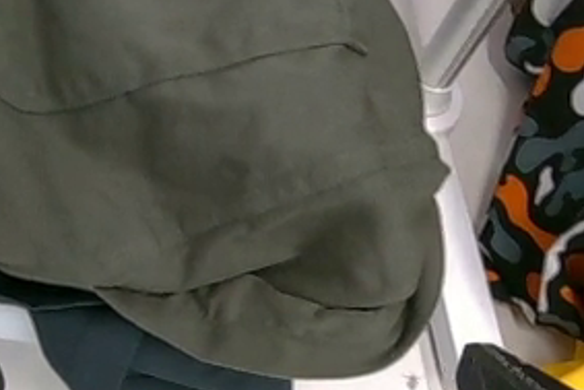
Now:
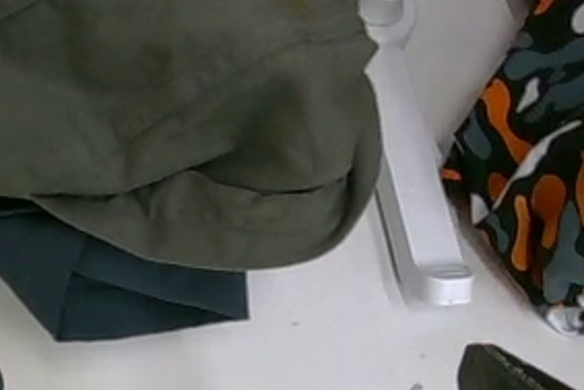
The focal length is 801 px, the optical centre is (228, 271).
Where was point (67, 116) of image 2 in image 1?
[134, 213]
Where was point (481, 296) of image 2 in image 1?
hidden
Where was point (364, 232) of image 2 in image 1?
hidden
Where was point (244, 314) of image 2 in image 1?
out of view
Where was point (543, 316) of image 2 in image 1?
out of view
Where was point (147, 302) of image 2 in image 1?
out of view
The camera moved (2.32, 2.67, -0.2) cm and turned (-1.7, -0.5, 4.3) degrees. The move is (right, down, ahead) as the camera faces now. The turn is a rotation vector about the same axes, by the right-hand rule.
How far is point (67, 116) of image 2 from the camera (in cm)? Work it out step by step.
Same point in image 1: (134, 213)
Lens distortion: small
With the camera's turn undone = (134, 213) rotated by (1.7, 0.5, -4.3) degrees = (136, 196)
Disparity in y = 196 - 116 = 80 px
Pixels from centre = 196 - 271 = -75 px
Depth = (focal length * move down - pixels from centre * move ahead) / disparity = (801 * 2.67 - (-75) * (-0.2)) / 80 = (2138.67 - 15) / 80 = 2123.67 / 80 = 26.5 cm
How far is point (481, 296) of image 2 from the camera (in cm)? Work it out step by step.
Same point in image 1: hidden, so can't triangulate
Depth by eye: about 43.5 cm
